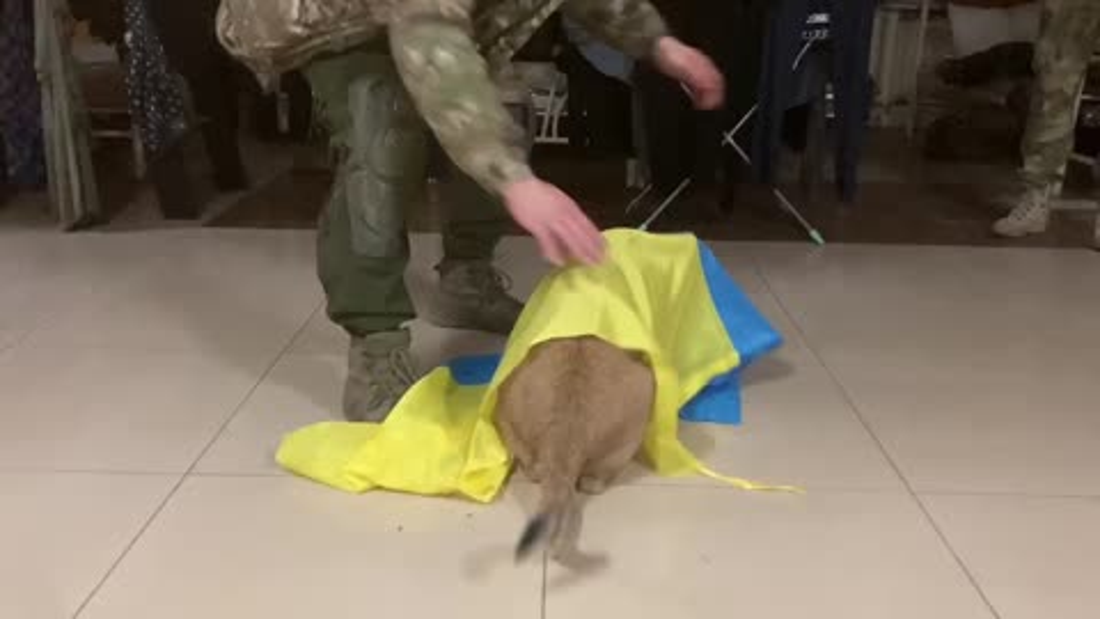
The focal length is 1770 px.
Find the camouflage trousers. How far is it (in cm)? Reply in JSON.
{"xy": [383, 193], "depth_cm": 358.4}
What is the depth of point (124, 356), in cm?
409.8
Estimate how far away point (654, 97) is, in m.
5.14
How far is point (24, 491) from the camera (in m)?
3.44
